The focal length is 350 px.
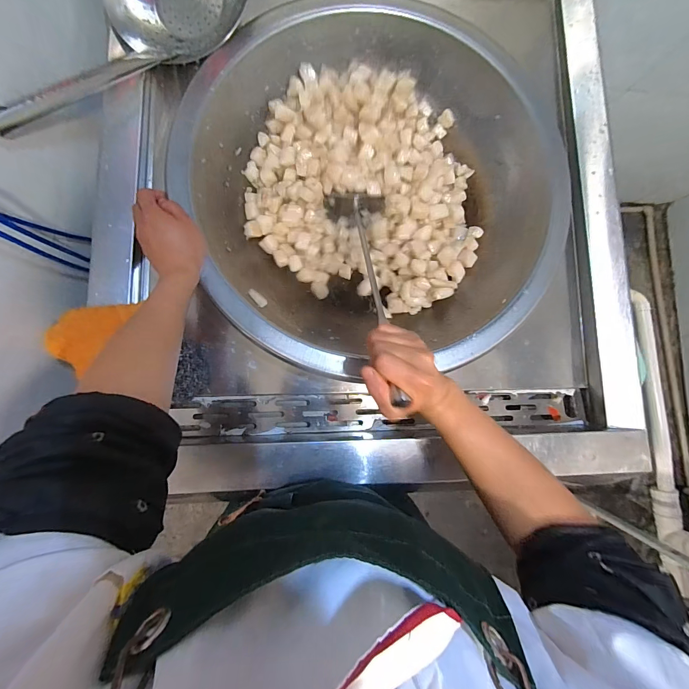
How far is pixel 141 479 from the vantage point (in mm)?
262

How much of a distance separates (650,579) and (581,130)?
638mm

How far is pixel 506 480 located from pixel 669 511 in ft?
4.84

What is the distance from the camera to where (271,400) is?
52.7cm

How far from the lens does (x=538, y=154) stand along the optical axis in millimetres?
537

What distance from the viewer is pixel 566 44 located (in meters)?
0.61

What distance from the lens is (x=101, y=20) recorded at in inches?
21.16

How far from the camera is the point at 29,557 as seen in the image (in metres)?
0.20

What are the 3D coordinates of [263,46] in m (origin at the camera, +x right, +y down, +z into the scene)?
(-0.122, -0.446, 0.499)

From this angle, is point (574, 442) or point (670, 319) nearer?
point (574, 442)

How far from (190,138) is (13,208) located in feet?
0.77

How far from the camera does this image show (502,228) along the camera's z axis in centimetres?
58.8

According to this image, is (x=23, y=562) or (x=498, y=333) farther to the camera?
(x=498, y=333)

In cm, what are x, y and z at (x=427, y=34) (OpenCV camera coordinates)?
(13.3, -50.5, 54.7)

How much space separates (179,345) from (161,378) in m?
0.07

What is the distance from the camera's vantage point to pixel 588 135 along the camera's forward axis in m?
0.58

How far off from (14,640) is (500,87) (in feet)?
2.55

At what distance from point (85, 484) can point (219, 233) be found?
0.39 metres

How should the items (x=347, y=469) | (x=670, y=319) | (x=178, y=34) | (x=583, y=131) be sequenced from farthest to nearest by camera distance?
(x=670, y=319)
(x=583, y=131)
(x=178, y=34)
(x=347, y=469)

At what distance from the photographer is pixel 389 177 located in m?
0.58

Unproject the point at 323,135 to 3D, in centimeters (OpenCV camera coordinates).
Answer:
(-3.6, -34.8, 56.7)

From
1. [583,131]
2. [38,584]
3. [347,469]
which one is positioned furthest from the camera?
[583,131]
